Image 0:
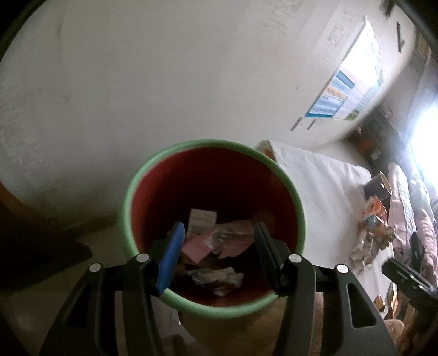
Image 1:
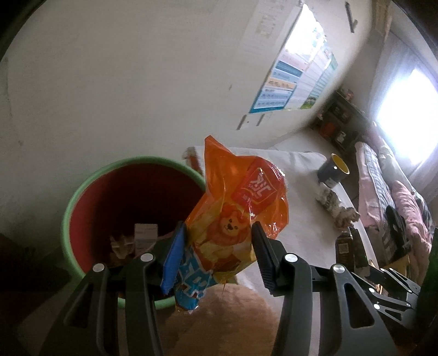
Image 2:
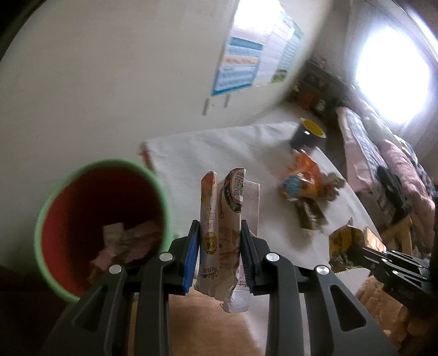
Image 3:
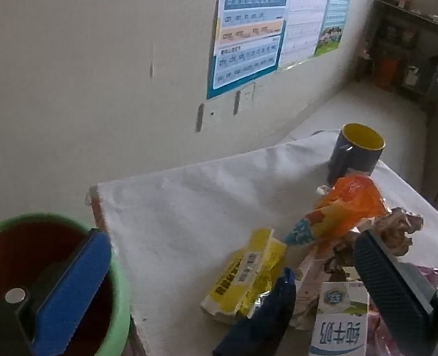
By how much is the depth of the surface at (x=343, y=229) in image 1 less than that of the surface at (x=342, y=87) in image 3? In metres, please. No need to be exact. 1.65 m
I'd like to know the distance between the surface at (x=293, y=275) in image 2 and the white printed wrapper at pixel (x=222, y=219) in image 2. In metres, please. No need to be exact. 0.06 m
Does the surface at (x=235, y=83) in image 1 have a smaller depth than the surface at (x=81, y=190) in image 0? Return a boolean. False
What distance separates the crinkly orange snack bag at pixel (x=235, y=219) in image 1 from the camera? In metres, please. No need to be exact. 0.11 m
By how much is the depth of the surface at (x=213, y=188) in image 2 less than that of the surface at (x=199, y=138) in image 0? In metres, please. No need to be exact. 0.33 m
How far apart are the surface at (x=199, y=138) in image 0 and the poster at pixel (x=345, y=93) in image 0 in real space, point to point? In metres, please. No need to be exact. 0.85 m
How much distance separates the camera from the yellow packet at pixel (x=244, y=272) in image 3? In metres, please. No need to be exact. 0.31 m
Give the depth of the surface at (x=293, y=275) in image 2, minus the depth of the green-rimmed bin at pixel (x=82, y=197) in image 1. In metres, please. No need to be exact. -0.14 m
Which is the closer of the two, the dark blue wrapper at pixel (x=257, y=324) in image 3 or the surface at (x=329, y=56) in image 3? The dark blue wrapper at pixel (x=257, y=324) in image 3
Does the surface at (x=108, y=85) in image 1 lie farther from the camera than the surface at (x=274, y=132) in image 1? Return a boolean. False
